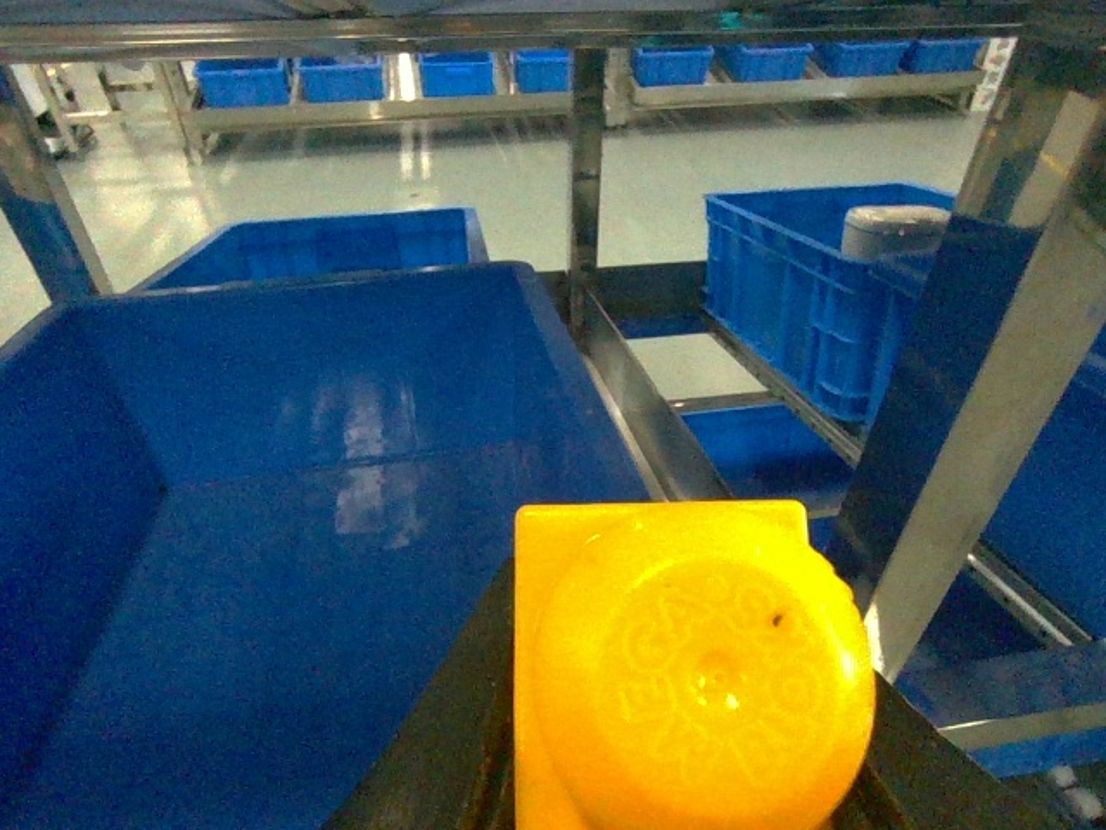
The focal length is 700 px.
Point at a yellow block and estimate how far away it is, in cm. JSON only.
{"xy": [692, 676], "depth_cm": 6.1}
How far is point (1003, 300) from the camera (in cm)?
20.6
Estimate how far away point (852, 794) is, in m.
0.067
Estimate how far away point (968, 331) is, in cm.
22.0
